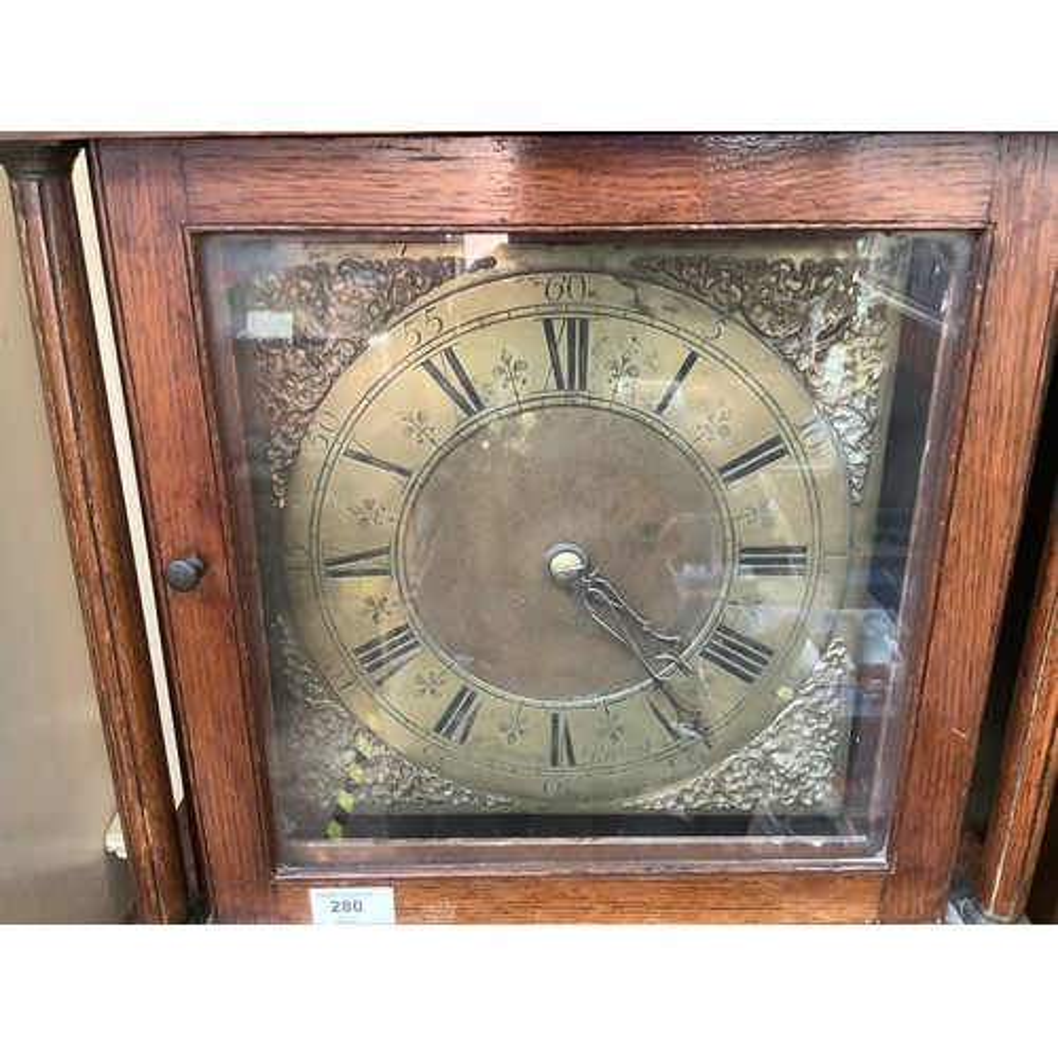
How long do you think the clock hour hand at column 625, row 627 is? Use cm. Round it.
11cm
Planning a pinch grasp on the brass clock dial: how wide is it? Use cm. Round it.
24cm
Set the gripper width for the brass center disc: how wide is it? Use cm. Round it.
14cm
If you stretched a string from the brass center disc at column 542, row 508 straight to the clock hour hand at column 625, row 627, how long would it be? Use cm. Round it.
7cm
